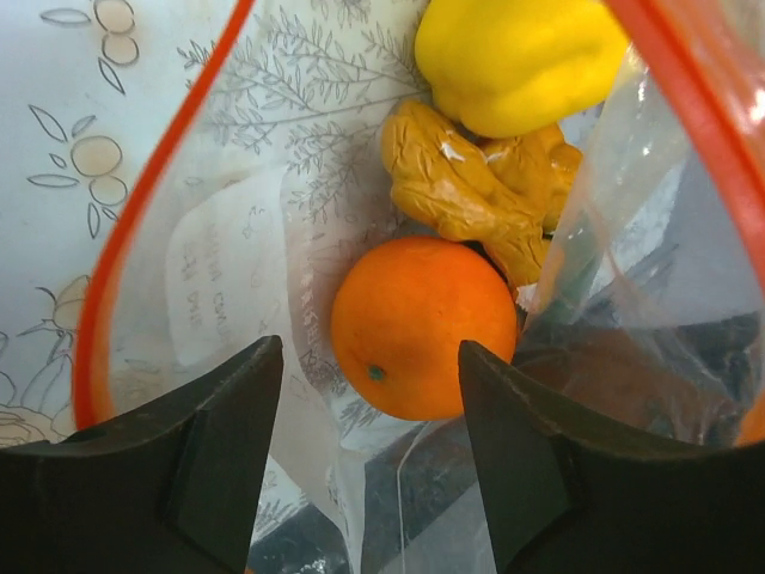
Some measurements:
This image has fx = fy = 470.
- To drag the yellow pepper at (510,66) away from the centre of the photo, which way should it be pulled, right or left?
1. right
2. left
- 1. right
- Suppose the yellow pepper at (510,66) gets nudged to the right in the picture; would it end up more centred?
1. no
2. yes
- 1. no
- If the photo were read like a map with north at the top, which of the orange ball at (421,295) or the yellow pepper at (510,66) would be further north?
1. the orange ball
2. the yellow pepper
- 2. the yellow pepper
